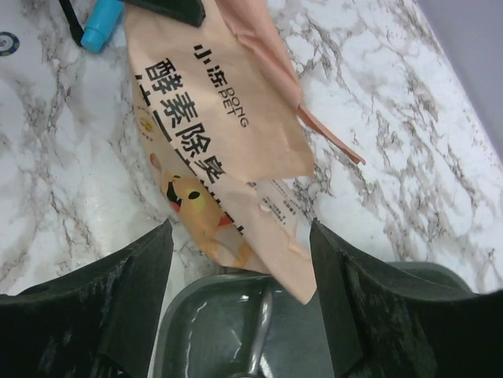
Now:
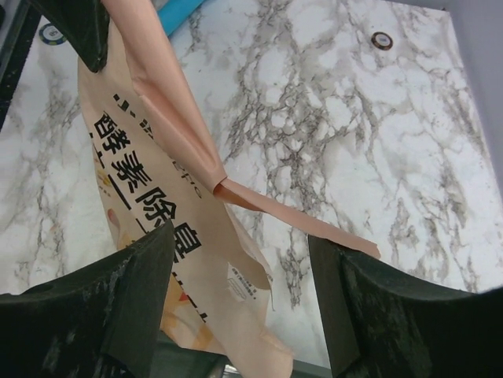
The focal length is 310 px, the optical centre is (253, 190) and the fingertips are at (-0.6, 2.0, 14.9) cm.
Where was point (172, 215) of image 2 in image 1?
[204, 149]
